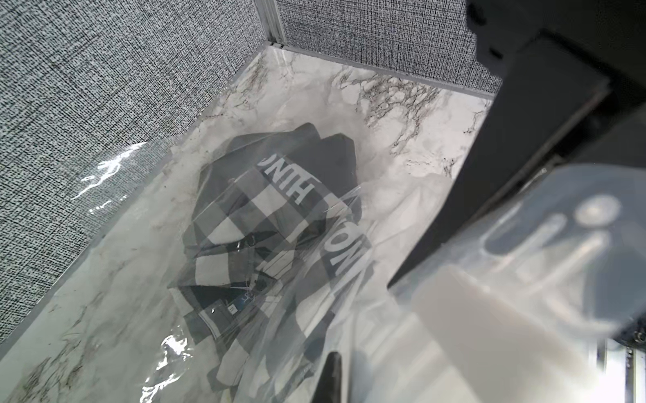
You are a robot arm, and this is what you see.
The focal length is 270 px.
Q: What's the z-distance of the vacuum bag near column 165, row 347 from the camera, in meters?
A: 0.37 meters
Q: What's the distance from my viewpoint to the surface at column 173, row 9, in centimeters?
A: 56 centimeters
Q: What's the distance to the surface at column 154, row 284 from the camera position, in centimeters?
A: 41 centimeters
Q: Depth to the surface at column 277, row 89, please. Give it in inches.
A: 23 inches
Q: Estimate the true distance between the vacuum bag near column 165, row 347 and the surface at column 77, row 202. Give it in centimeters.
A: 31 centimeters
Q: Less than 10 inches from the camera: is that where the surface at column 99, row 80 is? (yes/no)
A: no
